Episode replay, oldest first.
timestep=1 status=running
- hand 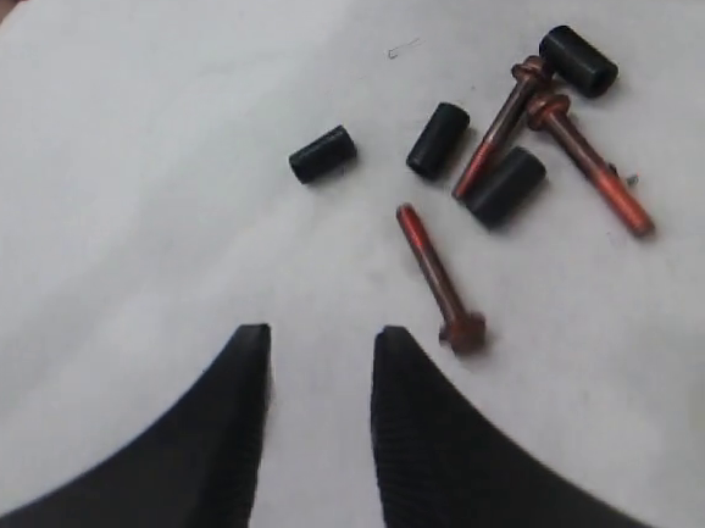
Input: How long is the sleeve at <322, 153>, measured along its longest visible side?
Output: 1.4 inches
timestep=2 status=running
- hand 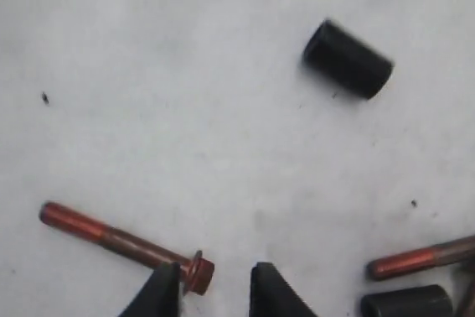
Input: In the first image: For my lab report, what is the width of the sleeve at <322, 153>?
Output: 0.7 inches
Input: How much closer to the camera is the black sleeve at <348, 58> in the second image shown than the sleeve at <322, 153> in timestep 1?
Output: 5.9 inches
